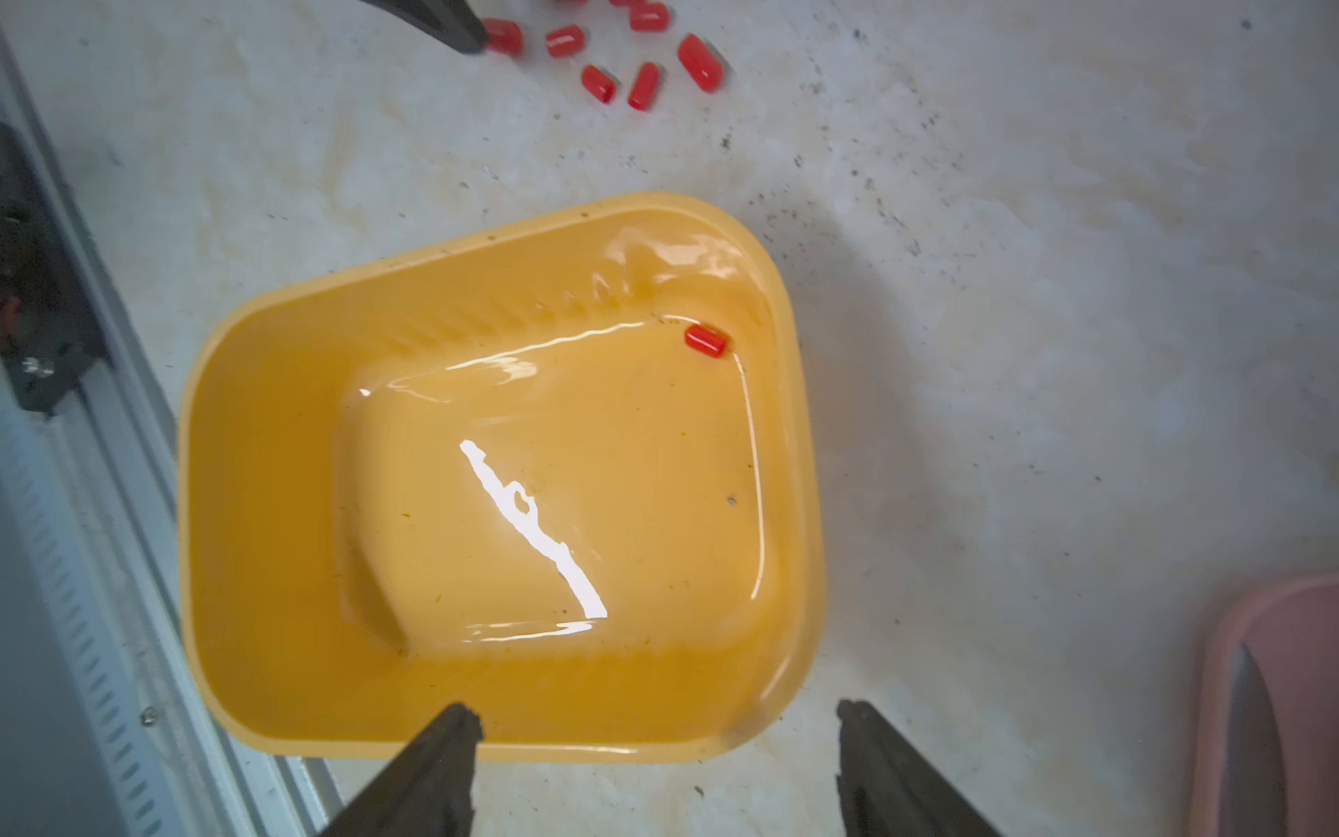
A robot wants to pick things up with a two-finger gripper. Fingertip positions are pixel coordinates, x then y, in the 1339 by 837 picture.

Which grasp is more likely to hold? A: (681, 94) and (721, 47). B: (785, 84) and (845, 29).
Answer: A

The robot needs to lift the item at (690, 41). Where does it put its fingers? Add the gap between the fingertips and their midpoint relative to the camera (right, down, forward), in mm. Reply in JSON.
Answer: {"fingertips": [[673, 100], [729, 42]], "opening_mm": 33, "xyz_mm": [19, -158, 214]}

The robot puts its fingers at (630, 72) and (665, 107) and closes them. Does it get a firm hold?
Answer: Yes

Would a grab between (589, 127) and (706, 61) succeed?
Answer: No

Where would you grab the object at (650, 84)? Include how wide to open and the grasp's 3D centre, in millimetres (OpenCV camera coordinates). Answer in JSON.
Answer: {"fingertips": [[621, 155], [672, 27]], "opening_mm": 60, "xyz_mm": [-6, -154, 220]}

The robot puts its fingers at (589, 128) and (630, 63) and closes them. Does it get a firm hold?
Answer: Yes

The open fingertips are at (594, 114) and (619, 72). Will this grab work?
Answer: Yes

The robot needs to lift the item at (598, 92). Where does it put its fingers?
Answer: [[582, 119], [620, 61]]

